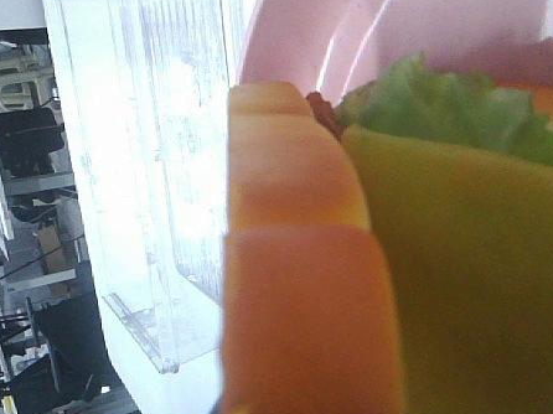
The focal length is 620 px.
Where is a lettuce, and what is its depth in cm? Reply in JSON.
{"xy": [420, 103], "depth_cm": 13.2}
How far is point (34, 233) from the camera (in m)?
3.642
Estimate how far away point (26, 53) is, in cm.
325.1
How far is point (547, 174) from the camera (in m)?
0.108
